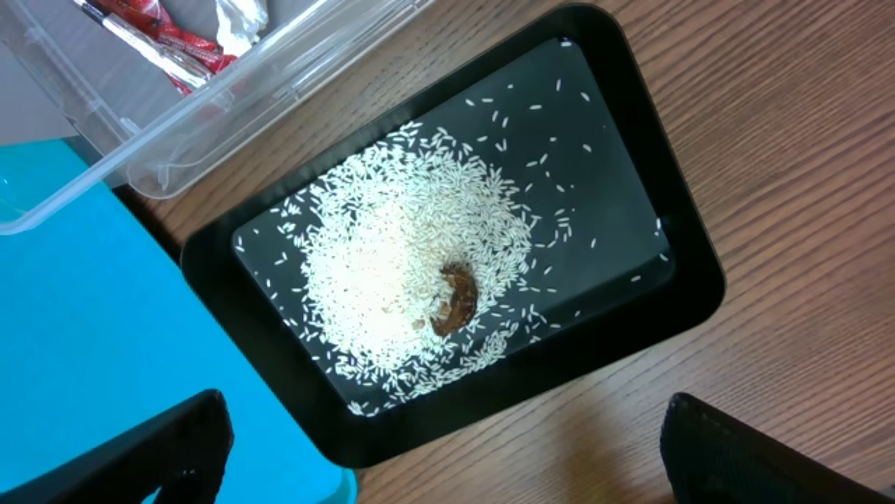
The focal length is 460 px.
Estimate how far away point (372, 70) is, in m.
0.26
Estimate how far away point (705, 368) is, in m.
0.31
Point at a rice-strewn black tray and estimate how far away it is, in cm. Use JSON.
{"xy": [635, 279], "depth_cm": 29.1}
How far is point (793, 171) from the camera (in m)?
0.27
